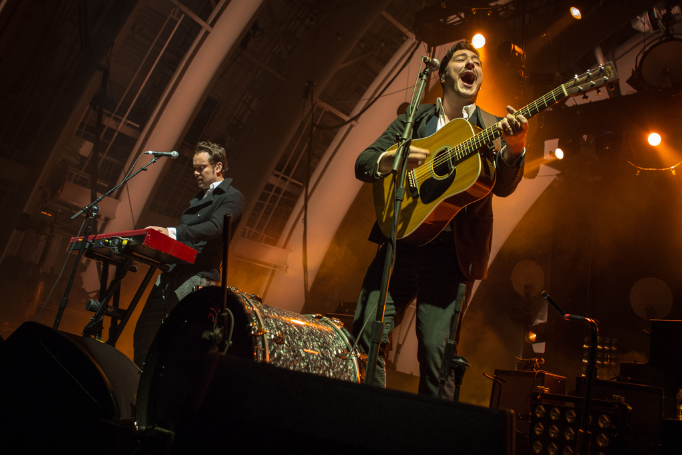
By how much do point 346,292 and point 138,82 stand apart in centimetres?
490

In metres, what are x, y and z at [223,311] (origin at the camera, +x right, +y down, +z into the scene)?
(-0.45, 0.32, 1.66)

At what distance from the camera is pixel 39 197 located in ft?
18.2

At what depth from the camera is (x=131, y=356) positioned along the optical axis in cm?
605

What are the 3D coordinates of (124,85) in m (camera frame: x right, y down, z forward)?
(-3.02, -1.97, 6.00)

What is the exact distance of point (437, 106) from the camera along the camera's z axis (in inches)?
99.5

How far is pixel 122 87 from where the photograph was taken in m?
6.00

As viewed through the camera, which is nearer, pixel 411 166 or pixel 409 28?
pixel 411 166

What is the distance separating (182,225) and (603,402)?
3927mm

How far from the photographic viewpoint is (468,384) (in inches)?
384

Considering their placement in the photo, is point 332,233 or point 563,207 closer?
point 332,233

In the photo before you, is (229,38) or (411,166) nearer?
(411,166)

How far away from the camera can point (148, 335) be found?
3.01 m

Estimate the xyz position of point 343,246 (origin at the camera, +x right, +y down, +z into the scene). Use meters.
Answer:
(0.04, 0.36, 8.15)

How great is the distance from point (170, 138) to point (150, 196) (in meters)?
0.92

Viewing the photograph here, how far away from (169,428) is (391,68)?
266 inches

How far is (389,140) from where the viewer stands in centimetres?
240

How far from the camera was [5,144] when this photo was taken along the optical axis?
5.09 meters

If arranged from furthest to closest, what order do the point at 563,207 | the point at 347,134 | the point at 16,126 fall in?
the point at 563,207, the point at 347,134, the point at 16,126

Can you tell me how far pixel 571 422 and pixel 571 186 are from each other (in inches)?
290

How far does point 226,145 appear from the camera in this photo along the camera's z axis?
7645mm

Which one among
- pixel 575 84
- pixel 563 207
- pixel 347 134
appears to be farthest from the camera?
pixel 563 207

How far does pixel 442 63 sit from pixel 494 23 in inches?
164
